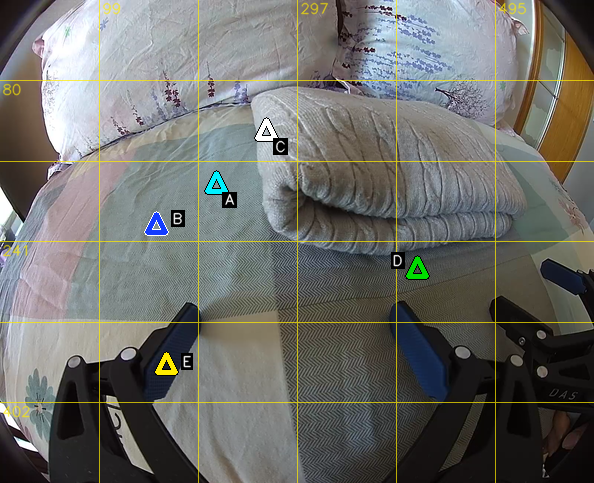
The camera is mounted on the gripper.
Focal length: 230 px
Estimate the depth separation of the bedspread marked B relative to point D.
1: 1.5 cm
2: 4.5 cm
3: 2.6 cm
3
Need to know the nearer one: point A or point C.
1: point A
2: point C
2
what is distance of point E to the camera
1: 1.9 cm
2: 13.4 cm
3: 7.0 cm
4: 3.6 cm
3
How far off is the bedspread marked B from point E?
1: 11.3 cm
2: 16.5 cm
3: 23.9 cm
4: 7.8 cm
1
